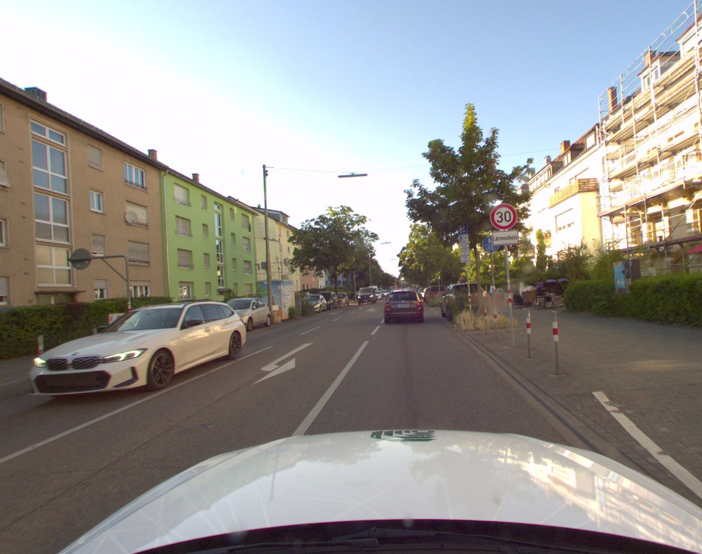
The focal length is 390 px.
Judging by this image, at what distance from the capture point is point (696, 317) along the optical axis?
8.24 m

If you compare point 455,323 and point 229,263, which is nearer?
point 455,323

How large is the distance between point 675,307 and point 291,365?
30.4ft

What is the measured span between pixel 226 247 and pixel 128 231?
14.4 meters

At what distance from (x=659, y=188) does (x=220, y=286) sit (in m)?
37.7

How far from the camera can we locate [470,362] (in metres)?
7.19

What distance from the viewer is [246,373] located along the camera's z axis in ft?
24.7

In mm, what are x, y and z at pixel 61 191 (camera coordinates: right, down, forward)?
(-16216, -4803, 24584)

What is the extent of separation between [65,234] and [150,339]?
71.2 ft

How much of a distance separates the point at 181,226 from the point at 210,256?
4719 millimetres

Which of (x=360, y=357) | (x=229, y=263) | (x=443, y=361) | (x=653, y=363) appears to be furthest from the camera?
(x=229, y=263)

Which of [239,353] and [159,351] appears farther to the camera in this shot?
[239,353]

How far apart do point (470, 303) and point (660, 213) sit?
1135 cm

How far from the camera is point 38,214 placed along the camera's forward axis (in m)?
22.9

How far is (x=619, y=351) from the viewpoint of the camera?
6.82 metres

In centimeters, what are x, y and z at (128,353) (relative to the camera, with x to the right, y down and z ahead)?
(-358, 125, 690)

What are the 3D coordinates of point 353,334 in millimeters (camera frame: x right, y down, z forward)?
(156, 1933, 13244)

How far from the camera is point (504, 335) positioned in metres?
10.4

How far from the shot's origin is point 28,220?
2198cm

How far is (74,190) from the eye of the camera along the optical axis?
24.9 metres

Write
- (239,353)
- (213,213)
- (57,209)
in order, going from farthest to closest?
(213,213) → (57,209) → (239,353)

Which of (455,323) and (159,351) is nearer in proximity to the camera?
(159,351)

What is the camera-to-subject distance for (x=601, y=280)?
12792 millimetres
